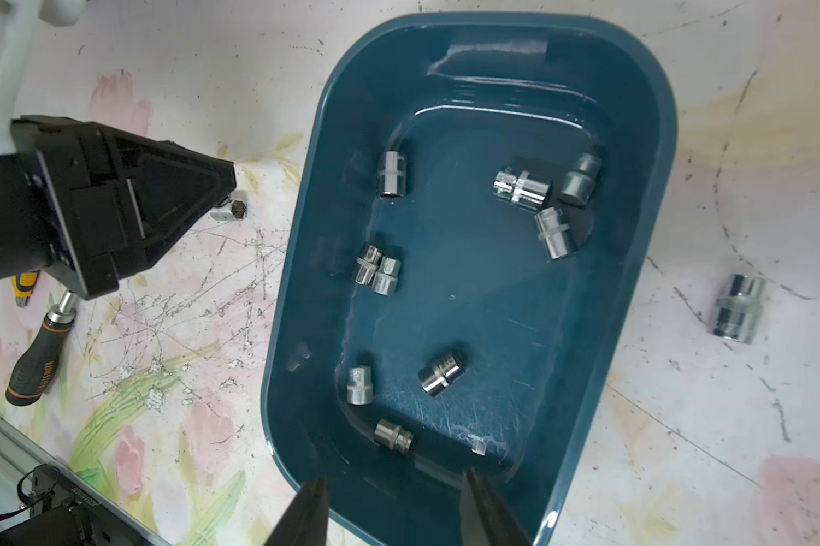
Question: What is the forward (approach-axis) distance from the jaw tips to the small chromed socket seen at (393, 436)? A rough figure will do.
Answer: 0.11 m

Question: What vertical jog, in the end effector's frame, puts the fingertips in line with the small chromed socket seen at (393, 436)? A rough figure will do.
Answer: down 0.10 m

